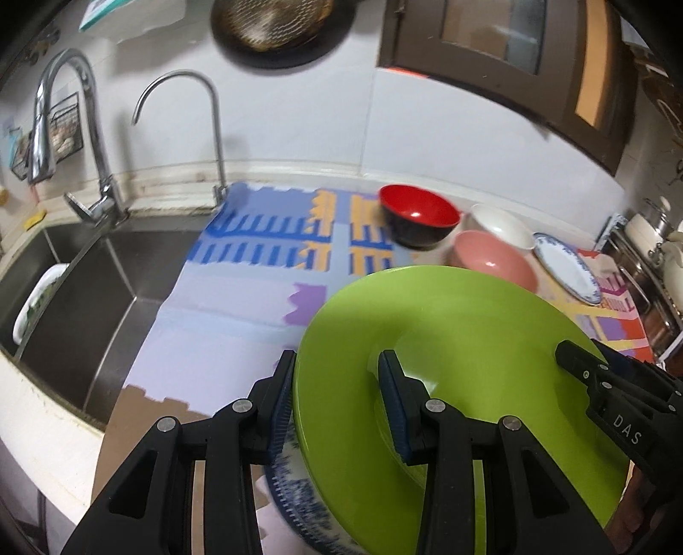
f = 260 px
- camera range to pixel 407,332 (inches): 6.1
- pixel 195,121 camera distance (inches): 13.8
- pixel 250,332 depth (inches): 9.5
